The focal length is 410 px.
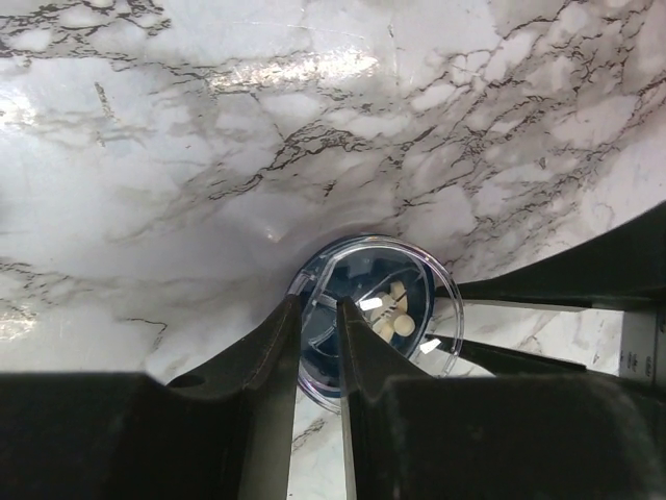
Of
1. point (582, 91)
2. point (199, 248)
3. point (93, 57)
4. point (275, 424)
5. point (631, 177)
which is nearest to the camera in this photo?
point (275, 424)

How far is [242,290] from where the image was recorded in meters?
0.163

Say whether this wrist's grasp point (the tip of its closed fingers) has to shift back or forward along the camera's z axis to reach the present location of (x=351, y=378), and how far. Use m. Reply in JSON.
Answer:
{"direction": "back", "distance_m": 0.069}

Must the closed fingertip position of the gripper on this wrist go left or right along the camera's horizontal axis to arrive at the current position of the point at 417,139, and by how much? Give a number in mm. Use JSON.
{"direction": "right", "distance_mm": 43}

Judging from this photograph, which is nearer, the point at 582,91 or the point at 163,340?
the point at 163,340

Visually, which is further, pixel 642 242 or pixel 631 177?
pixel 631 177

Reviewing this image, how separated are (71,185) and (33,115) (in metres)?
0.022

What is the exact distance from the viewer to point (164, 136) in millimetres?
135

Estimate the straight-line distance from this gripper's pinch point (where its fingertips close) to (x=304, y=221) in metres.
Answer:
0.038

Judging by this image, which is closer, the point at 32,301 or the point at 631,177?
the point at 32,301

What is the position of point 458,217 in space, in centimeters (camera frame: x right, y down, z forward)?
(6.2, -1.9, 20.6)

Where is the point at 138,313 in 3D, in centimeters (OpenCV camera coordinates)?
(-7.1, 2.1, 14.7)

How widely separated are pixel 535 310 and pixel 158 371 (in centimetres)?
22.3

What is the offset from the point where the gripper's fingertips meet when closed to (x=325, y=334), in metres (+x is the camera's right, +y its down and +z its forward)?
(0.002, 0.016, 0.027)

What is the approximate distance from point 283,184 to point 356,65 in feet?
0.180

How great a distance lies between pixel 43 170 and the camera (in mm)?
122

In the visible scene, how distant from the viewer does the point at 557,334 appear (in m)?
0.280

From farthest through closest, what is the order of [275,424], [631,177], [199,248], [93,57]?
[631,177] > [199,248] > [93,57] > [275,424]

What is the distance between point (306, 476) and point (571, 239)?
0.212 meters

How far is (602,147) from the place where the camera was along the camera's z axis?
0.245 metres

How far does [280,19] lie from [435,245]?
0.122 m

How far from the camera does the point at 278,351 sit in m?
0.094

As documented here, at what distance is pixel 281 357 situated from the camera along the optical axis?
95mm

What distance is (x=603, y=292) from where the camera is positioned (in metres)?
0.117

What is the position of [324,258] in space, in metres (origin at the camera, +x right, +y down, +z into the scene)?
(-0.005, 0.002, 0.170)

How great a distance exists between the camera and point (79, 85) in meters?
0.121

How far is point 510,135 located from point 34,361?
0.226 m
